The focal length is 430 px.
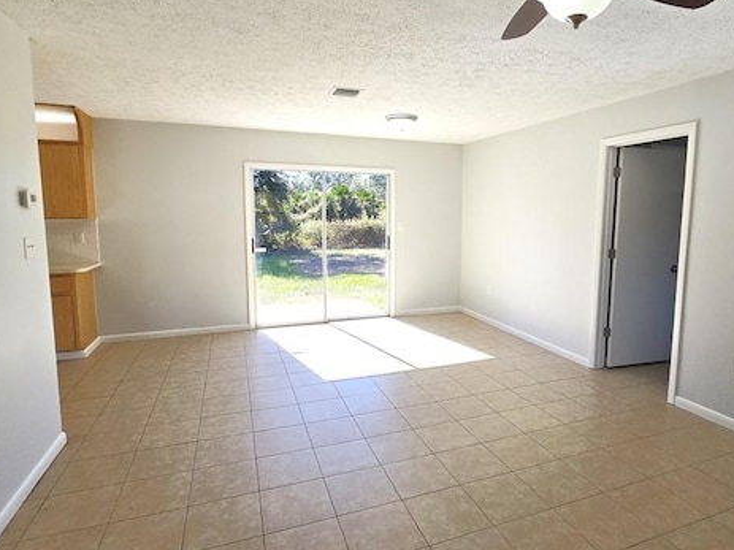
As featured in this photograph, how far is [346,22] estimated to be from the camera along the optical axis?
2.09m

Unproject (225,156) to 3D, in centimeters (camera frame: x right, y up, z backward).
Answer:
(-152, 132, -490)

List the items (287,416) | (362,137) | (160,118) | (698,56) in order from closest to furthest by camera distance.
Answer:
(698,56)
(287,416)
(160,118)
(362,137)

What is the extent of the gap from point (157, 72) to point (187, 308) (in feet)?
9.01

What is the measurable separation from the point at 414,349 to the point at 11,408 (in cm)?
310

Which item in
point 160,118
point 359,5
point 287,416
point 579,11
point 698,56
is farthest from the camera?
point 160,118

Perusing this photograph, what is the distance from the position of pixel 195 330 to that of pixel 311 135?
259 centimetres

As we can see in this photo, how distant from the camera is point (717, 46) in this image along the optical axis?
7.01 feet

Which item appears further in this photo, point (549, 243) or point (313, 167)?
point (313, 167)

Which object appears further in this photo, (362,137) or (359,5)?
(362,137)

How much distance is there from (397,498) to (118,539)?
4.00 feet

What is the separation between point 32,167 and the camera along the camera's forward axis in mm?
2488

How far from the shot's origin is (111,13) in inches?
83.2

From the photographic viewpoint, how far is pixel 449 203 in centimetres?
580

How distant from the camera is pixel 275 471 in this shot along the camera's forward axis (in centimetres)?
247

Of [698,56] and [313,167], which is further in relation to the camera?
[313,167]

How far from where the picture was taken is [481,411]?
10.00ft

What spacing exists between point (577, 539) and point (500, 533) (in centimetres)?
33

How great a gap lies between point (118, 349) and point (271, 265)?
1.74 metres

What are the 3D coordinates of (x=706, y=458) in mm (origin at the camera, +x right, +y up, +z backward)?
(1967, -1061, -2354)

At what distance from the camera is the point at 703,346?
280 cm

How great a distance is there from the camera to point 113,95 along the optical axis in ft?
12.0

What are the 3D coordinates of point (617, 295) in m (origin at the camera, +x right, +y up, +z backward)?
(2.24, -0.18, -3.65)
